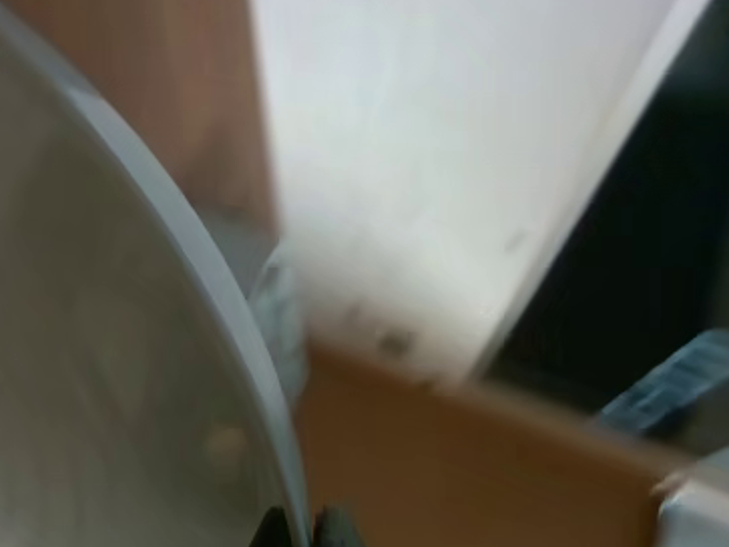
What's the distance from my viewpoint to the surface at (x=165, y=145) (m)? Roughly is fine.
Approx. 0.58 m.

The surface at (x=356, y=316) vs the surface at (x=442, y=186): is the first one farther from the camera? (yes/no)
Yes.

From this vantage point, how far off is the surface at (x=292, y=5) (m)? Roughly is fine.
Approx. 0.63 m.

